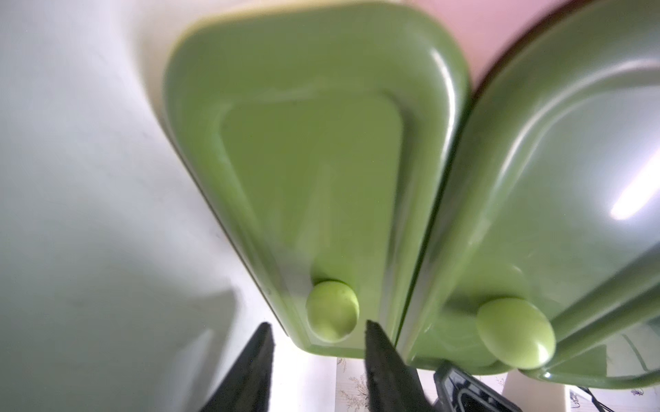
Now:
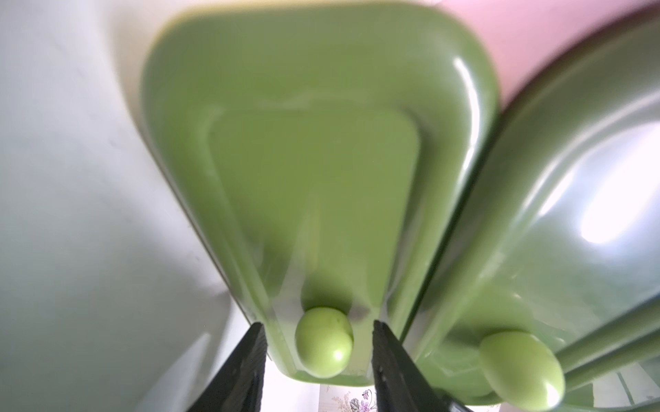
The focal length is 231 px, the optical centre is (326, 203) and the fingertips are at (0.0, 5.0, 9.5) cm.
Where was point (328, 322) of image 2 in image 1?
[335, 294]
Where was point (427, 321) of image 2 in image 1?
[425, 291]
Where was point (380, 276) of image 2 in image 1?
[377, 250]
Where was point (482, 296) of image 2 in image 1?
[473, 262]
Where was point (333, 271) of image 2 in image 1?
[337, 247]
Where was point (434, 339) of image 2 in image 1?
[434, 308]
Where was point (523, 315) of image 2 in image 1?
[516, 281]
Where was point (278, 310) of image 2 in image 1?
[291, 286]
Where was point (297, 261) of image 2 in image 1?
[304, 239]
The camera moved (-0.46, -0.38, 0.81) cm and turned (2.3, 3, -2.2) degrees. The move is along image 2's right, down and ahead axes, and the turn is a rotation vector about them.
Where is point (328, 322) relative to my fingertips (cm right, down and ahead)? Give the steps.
Match in image 1: (335, 294)
Lens distortion: small
Without the rotation = (335, 294) rotated by (-2.3, -3, 2.2) degrees = (319, 305)
Disparity in y = 305 - 322 = -17 px
Pixels from centre = 305 - 203 = 102 px
Depth = (focal length × move down - pixels from centre × move ahead) / disparity = (231 × (-0.38) - 102 × 0.81) / (-17) = (-87.78 - 82.62) / (-17) = -170.4 / (-17) = 10.0 cm
Right of the camera ≈ 0.1 cm
Down from the camera ≈ 4.8 cm
Offset = (right, down, depth) - fingertips = (0.1, 4.8, 10.0) - (0.0, 5.0, 9.5) = (0.1, -0.2, 0.5) cm
Between the fingers? maybe
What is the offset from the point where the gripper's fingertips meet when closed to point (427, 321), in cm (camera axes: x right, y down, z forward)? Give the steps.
Match in image 1: (425, 291)
Lens distortion: small, but non-square pixels can throw off triangulation
Depth by eye ≈ 10.0 cm
Right of the camera ≈ 4.3 cm
Down from the camera ≈ 4.8 cm
Offset = (right, down, depth) - fingertips = (4.3, 4.8, 10.0) - (0.0, 5.0, 9.5) = (4.3, -0.2, 0.5) cm
Between the fingers? maybe
